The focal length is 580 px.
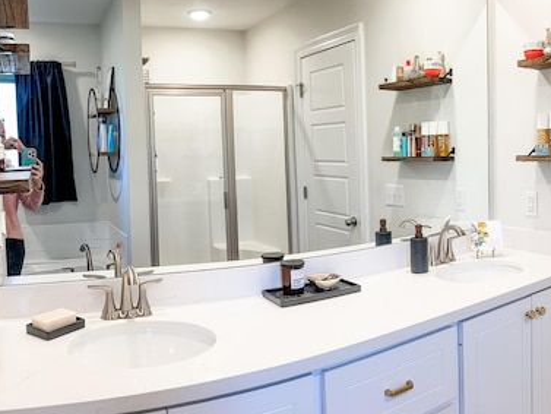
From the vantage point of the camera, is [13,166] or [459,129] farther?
[459,129]

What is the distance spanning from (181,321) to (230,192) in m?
0.52

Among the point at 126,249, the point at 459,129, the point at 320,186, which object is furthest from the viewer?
the point at 459,129

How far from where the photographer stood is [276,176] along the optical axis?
2159 mm

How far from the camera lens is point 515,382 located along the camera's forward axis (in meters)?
2.02

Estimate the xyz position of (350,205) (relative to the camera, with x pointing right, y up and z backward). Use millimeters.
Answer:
(305, 5, -2365)

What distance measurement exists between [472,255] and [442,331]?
3.24 feet

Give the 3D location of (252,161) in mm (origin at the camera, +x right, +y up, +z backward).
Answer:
(-82, 161, -2090)

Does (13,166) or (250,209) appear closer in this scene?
(13,166)

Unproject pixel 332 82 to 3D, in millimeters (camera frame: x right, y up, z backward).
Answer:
(226, 489, -2307)

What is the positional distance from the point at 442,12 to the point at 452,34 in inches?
4.4

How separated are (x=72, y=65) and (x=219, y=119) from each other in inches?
19.5

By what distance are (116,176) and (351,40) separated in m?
1.11

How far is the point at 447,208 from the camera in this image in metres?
2.68

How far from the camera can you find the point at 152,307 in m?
1.85

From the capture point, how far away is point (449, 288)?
6.76 feet

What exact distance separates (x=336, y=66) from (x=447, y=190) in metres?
0.82

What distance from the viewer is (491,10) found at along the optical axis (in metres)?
2.73

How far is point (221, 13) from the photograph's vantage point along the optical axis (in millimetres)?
1986

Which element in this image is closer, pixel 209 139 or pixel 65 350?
pixel 65 350

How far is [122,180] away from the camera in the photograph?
184 cm

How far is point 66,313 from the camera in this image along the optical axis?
164 cm

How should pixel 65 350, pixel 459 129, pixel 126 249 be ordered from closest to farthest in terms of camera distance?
pixel 65 350
pixel 126 249
pixel 459 129
